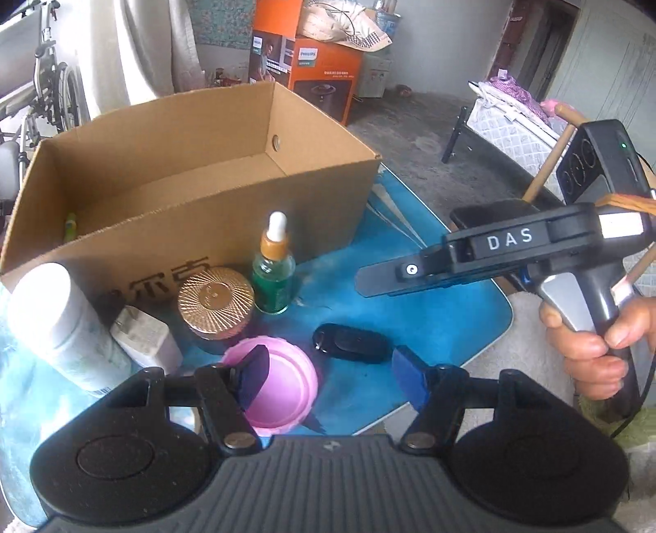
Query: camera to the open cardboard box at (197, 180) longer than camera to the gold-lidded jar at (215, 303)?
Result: Yes.
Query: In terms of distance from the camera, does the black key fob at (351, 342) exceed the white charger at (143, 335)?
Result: Yes.
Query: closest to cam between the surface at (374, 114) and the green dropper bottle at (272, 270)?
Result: green dropper bottle at (272, 270)
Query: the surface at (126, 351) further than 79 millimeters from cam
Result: Yes.
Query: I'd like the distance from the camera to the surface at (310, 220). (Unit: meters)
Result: 0.26
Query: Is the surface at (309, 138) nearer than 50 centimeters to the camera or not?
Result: Yes.
